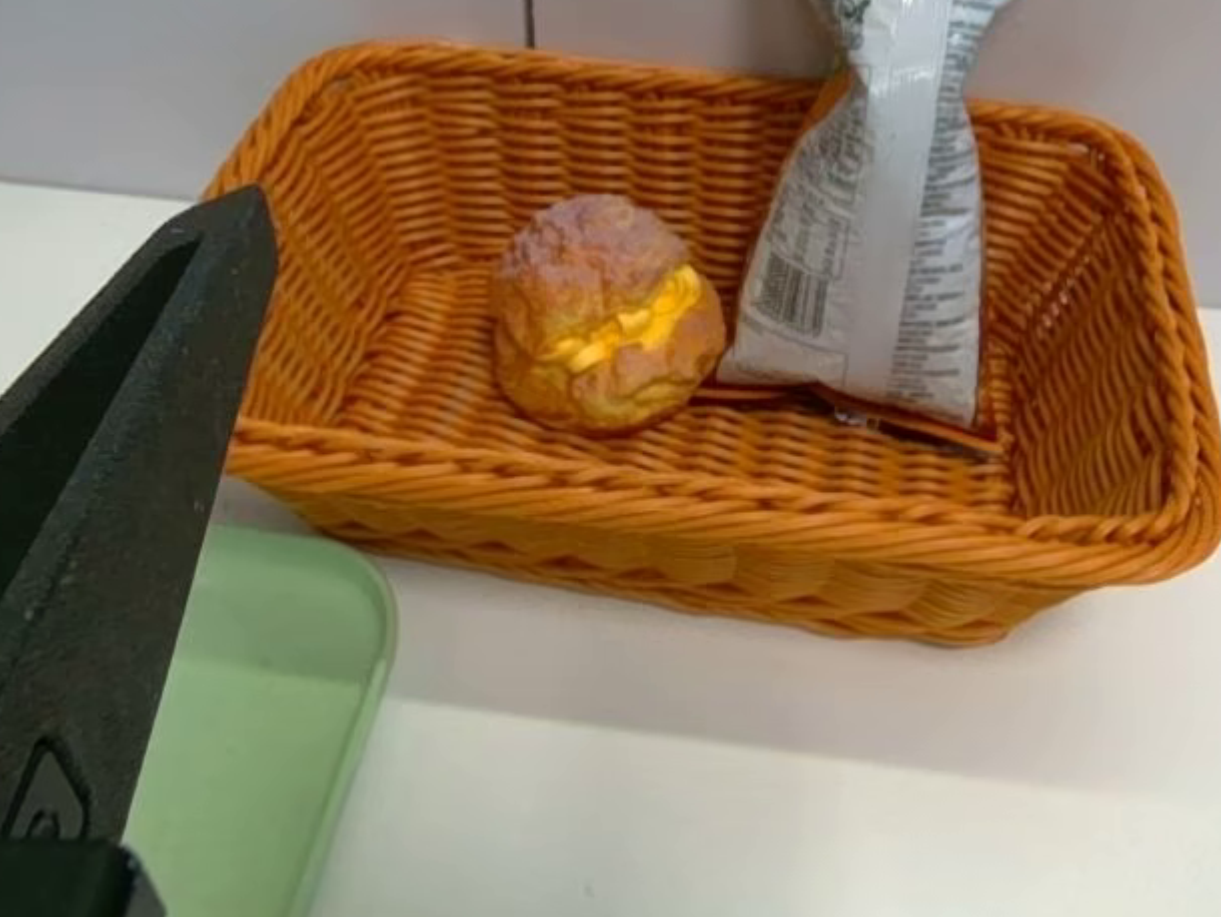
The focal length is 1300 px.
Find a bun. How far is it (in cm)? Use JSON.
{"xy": [605, 317], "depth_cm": 40.7}
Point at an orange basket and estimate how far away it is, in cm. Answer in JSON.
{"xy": [1101, 533], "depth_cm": 30.8}
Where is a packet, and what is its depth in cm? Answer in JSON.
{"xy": [901, 117], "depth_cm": 36.7}
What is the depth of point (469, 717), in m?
0.369
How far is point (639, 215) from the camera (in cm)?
42.5
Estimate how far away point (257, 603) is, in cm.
39.1
